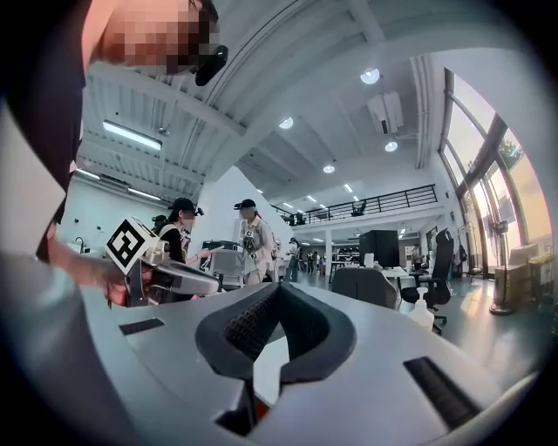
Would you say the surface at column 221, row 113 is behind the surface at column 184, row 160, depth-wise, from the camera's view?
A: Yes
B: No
B
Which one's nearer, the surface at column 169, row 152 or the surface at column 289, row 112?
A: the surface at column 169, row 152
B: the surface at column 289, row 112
B
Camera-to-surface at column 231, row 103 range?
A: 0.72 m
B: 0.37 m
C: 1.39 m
C
